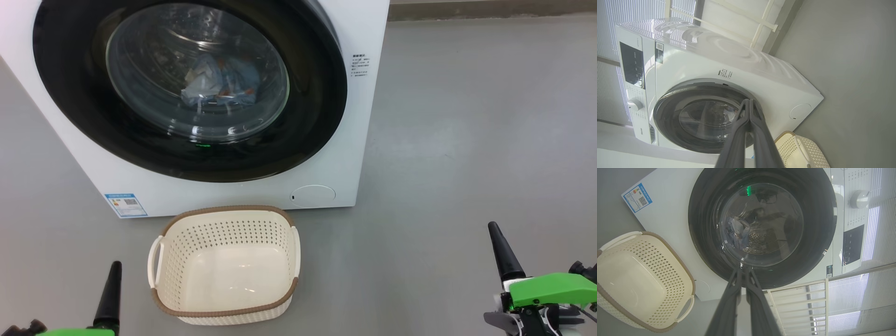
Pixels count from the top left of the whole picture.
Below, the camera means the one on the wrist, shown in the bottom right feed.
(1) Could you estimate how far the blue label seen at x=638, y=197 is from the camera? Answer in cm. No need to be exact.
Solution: 37 cm
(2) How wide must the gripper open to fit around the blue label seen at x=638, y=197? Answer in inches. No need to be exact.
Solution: 3 in
